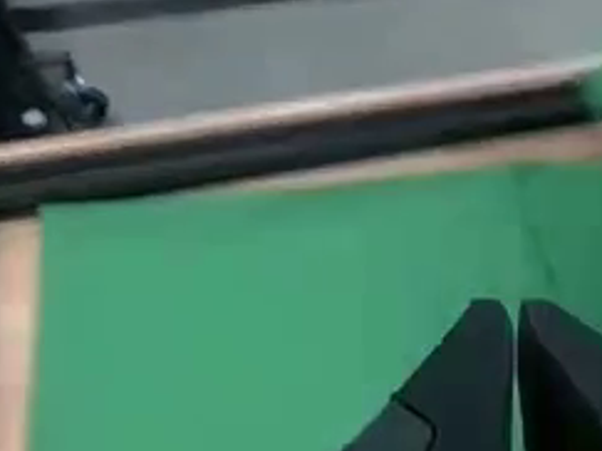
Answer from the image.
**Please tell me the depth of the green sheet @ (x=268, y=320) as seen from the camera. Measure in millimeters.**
~346 mm

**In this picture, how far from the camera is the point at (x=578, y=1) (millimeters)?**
~1597 mm

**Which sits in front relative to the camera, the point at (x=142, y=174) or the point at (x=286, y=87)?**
the point at (x=142, y=174)

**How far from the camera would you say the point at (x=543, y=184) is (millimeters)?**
~377 mm

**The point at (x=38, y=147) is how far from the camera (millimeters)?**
~386 mm

